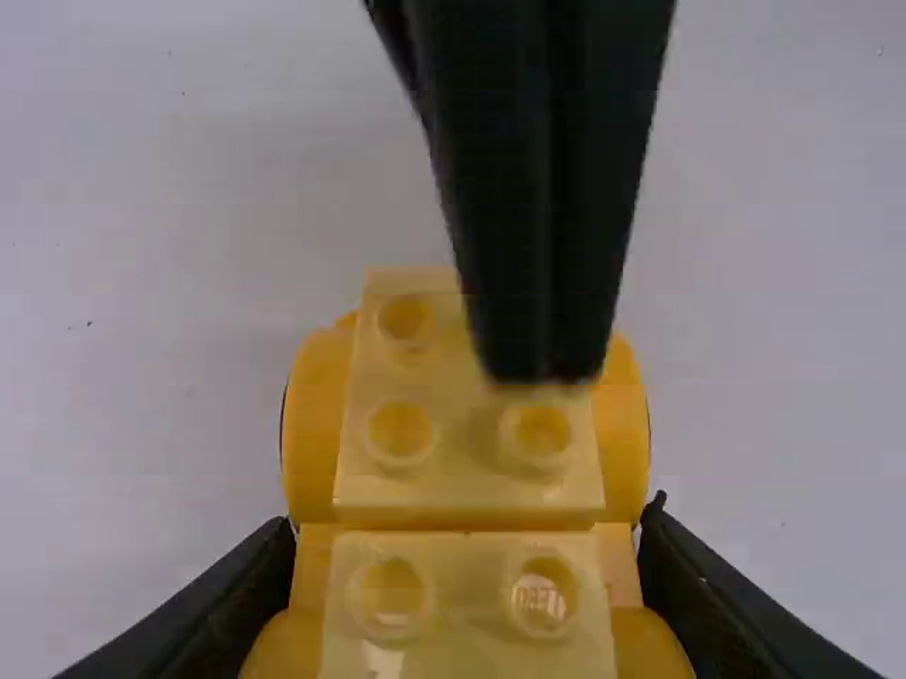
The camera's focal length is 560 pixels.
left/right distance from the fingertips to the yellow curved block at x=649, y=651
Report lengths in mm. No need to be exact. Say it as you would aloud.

Right twenty-one millimetres

